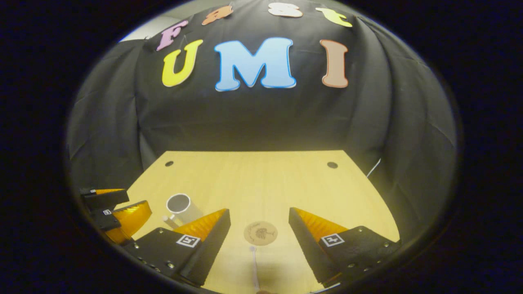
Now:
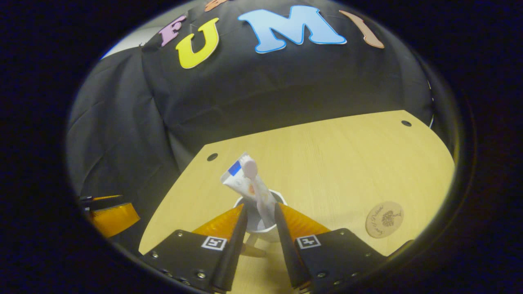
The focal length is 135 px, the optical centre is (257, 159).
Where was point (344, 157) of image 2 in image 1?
[251, 185]
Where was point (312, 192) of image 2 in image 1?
[217, 205]
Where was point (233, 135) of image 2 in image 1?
[188, 148]
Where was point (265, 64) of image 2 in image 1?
[220, 100]
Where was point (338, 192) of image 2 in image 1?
[232, 209]
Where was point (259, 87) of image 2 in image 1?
[212, 117]
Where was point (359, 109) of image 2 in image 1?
[293, 145]
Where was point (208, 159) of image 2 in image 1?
[166, 164]
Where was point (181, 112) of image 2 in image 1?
[153, 120]
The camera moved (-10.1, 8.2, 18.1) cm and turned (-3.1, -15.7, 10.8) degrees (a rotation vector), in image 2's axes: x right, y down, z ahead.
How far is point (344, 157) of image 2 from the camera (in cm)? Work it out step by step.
Match in image 1: (251, 185)
Lens distortion: too large to triangulate
Estimated depth: about 30.9 cm
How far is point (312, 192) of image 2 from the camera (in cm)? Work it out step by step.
Match in image 1: (217, 205)
Lens distortion: too large to triangulate
Estimated depth: about 26.6 cm
